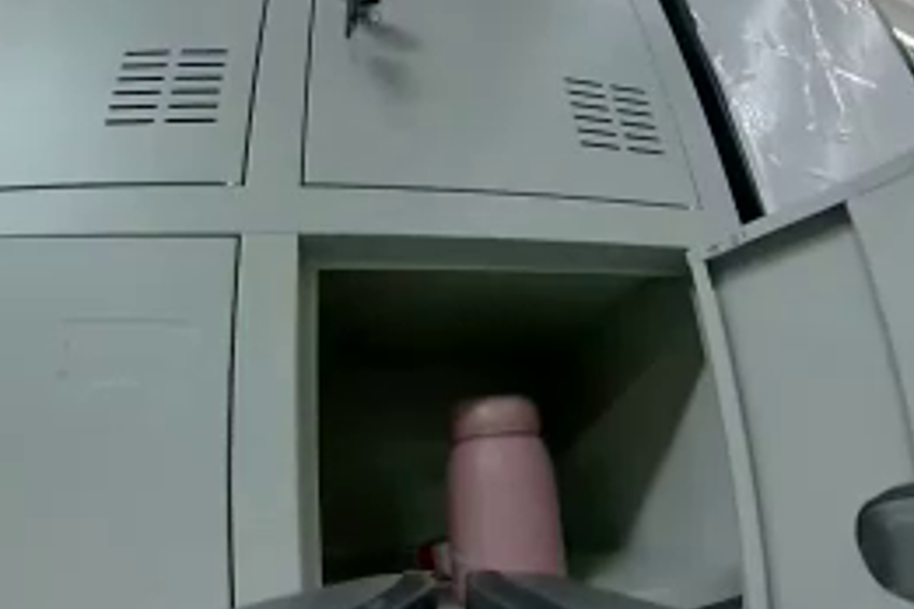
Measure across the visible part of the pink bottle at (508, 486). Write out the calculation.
Physical span ≈ 7.0 cm
Edge pixels: (451, 489), (556, 485)
Span in the image = √((556 - 451)² + (489 - 485)²) = 105 px
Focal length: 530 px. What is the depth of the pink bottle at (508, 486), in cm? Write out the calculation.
Distance from the camera = focal length × physical span / span in the image = 530 × 7.0 / 105 = 35.3 cm
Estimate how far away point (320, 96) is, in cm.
29.7
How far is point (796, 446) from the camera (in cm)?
26.3
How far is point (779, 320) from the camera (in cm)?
28.2
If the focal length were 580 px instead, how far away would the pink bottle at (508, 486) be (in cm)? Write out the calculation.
Distance from the camera = focal length × physical span / span in the image = 580 × 7.0 / 105 = 38.7 cm
